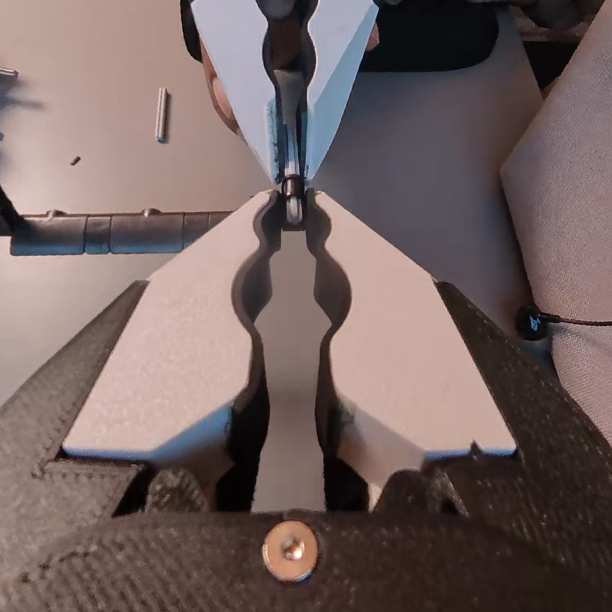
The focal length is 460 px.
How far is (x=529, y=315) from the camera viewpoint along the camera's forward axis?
7.62 inches

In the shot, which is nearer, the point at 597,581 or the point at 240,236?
the point at 597,581

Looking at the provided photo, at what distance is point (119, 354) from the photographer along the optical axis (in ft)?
0.262

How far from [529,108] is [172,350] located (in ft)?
0.926

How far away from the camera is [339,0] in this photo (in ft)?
0.451

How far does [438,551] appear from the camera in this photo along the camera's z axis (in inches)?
2.17

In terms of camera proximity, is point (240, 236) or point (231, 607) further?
point (240, 236)

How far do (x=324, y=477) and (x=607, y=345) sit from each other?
0.118m

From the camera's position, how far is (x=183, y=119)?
0.244 meters

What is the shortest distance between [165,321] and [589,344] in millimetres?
169

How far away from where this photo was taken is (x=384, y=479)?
75 millimetres

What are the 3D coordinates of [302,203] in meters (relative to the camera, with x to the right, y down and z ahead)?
(-0.001, -0.033, 0.139)

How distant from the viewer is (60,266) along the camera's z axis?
0.668ft

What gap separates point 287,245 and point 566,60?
0.850 ft

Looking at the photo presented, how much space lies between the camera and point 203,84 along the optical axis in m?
0.257

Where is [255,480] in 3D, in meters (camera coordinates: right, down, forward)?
(-0.019, 0.062, 0.179)
